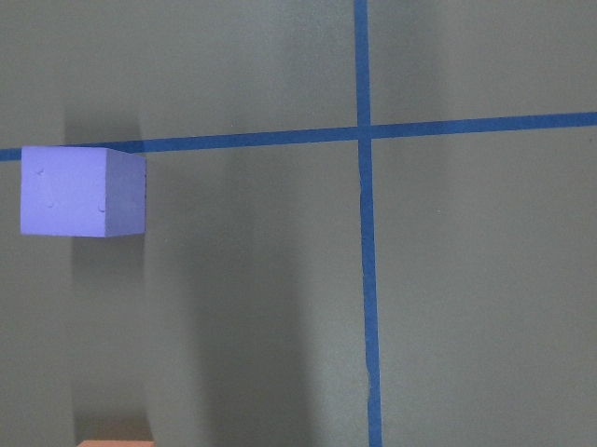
straight-line distance the surface at [591, 30] to the surface at [410, 155] = 159 mm
the surface at [591, 30] distance from lens = 315 mm
Distance (the surface at [96, 67], the surface at [192, 355]) = 246 mm
line length the surface at [202, 145] to the surface at [262, 372] = 187 mm
range to the surface at [522, 90] = 320 mm
depth reading for the surface at [192, 355] = 346 mm
the surface at [96, 67] distance from lens = 349 mm
distance camera to the surface at [410, 155] = 328 mm
